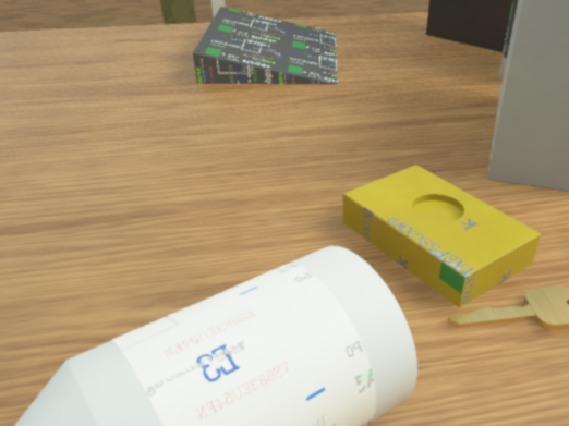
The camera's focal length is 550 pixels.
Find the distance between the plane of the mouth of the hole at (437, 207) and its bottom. about 0.004 m
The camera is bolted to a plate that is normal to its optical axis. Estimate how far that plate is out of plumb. about 33°
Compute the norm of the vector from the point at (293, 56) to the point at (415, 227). about 0.254 m
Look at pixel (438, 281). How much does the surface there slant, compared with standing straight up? about 0°
